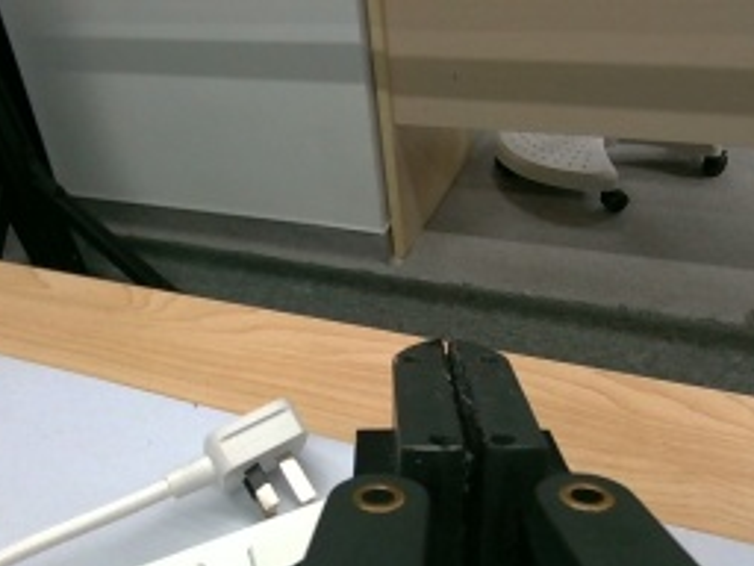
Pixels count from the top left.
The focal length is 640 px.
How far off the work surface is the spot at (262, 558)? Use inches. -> Roughly 1.0 inches.
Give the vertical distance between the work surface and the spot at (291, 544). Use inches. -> Roughly 1.0 inches.
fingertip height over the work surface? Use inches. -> Roughly 4.9 inches.
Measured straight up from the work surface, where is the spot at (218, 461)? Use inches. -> Roughly 1.2 inches.
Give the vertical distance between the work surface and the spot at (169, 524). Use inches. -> Roughly 0.0 inches.
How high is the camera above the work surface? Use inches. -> Roughly 7.9 inches.
